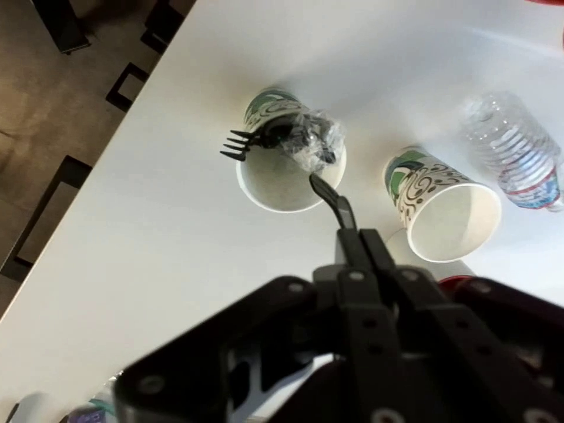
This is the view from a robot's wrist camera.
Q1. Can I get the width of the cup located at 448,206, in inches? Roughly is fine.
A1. 5 inches.

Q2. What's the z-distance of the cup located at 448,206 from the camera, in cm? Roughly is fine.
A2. 44 centimetres.

